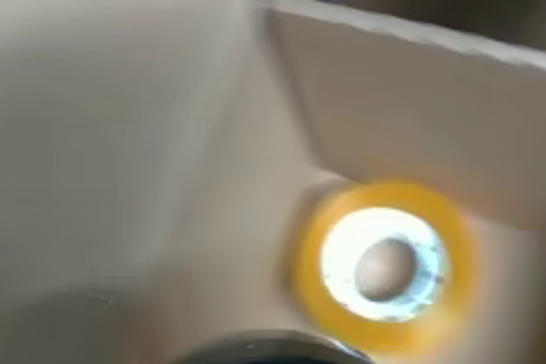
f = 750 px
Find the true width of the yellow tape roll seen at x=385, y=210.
Approx. 0.058 metres.
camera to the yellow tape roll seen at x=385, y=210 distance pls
Approx. 0.249 metres.
